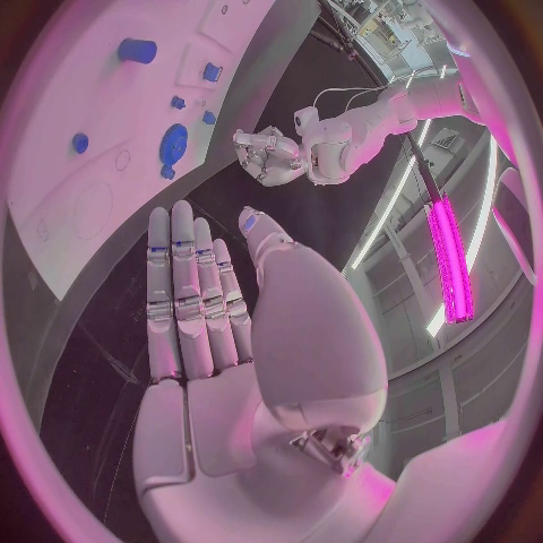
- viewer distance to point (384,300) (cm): 232.6
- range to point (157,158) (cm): 18.0
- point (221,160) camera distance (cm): 46.0
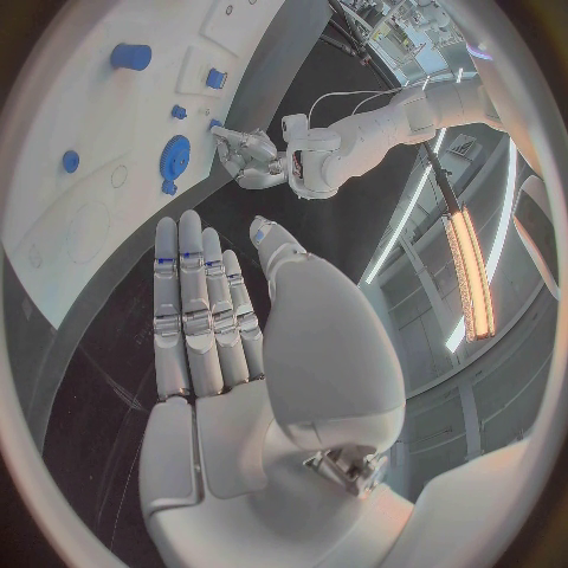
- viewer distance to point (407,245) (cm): 209.1
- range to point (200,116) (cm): 18.5
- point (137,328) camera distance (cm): 48.8
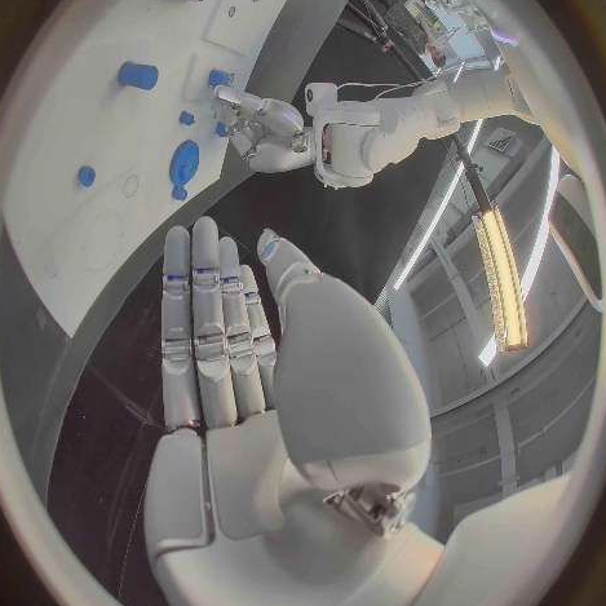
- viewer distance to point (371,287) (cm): 122.7
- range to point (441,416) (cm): 135.0
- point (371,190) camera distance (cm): 95.5
